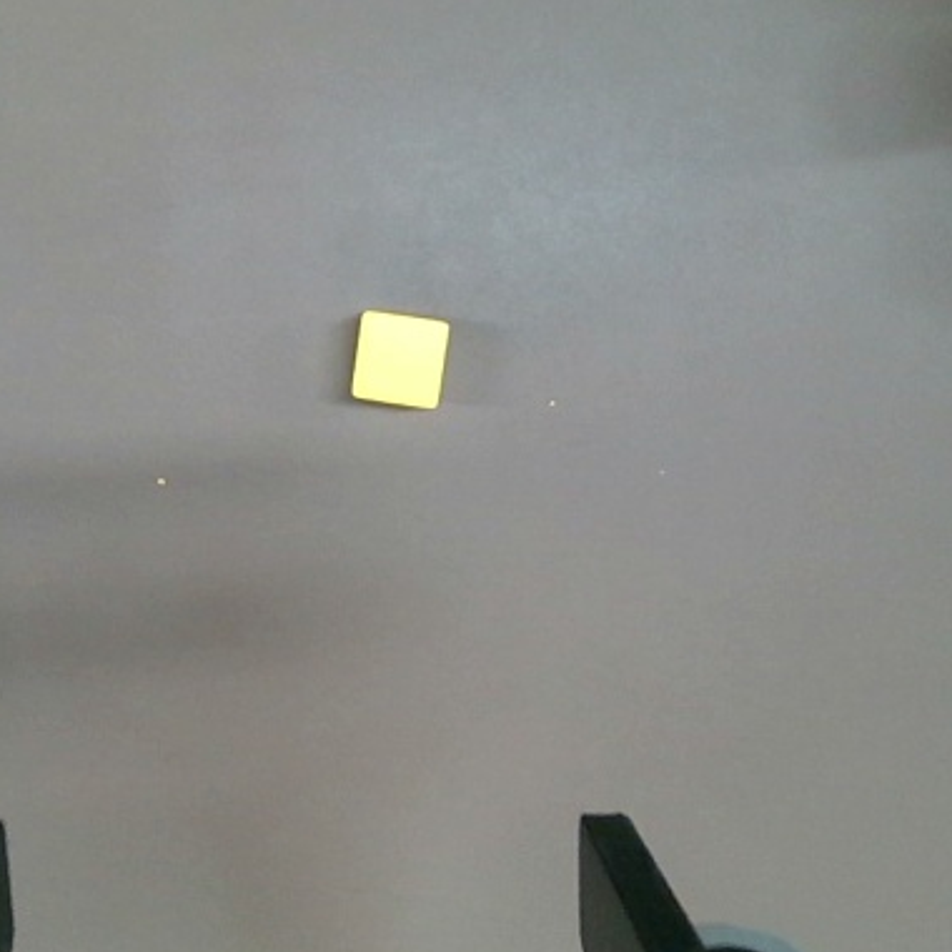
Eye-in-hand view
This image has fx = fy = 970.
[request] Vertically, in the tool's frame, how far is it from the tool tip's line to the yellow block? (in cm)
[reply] up 9 centimeters
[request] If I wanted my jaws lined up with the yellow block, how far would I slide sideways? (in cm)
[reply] right 4 centimeters
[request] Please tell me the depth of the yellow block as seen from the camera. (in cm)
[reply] 56 centimeters
